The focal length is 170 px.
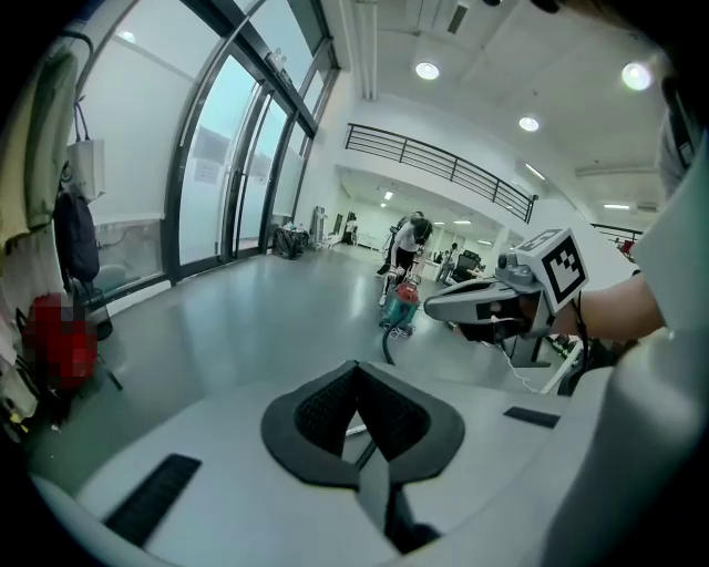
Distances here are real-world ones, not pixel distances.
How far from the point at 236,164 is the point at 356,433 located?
269.3 cm

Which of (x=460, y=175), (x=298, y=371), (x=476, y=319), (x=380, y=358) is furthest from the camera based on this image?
(x=460, y=175)

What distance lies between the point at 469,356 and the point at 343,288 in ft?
5.844

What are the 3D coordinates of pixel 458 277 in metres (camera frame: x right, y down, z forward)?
(2.530, -0.063, 3.755)

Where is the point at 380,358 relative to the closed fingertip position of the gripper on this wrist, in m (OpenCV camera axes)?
(0.188, 0.559, 1.119)

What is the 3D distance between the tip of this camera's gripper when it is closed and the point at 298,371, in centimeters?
100.7

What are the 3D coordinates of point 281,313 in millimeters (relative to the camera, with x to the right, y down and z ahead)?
(-660, 306, 1421)

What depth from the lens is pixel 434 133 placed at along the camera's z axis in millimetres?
3688

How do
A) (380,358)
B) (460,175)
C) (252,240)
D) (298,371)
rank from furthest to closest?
(460,175) → (252,240) → (380,358) → (298,371)

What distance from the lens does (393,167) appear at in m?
4.058

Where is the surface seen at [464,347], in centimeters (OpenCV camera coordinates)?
(125.5, 77.4, 165.0)

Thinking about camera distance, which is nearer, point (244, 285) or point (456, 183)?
point (244, 285)

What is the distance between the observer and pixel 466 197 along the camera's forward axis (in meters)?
4.098

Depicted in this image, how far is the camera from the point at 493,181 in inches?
153.09

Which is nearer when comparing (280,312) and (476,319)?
(476,319)

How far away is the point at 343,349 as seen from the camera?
1.226 meters

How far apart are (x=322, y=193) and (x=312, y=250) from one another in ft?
4.965

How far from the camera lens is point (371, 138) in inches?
154.57

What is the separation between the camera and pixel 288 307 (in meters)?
1.548

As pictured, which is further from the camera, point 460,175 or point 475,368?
point 460,175

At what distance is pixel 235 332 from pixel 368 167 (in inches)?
189.11

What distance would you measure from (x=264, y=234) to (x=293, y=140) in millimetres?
1831

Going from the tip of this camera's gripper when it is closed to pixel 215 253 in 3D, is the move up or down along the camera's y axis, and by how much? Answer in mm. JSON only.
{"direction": "up", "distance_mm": 392}

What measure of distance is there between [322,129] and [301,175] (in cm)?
115.8

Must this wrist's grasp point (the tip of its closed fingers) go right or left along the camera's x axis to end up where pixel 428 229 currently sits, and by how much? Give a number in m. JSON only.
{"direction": "right", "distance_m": 0.726}

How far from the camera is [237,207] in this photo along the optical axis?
1.818 metres

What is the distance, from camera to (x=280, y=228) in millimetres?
2829
